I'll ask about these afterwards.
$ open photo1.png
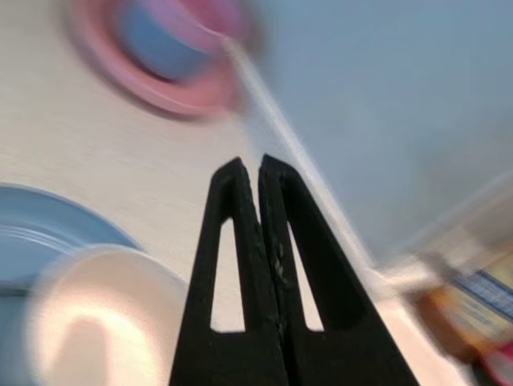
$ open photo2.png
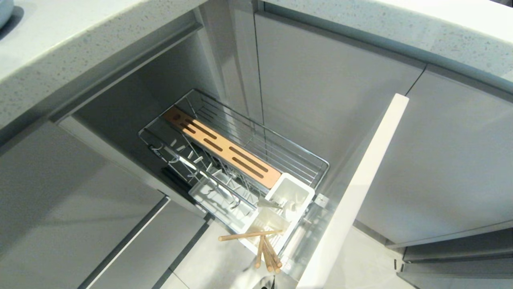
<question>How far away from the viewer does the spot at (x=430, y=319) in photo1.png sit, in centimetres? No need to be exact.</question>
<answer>54</answer>
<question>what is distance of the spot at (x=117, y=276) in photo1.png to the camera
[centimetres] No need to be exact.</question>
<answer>28</answer>
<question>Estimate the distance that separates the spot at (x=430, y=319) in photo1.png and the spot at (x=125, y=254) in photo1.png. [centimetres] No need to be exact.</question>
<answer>38</answer>
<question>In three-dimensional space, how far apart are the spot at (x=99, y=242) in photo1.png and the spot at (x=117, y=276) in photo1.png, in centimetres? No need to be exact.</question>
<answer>5</answer>
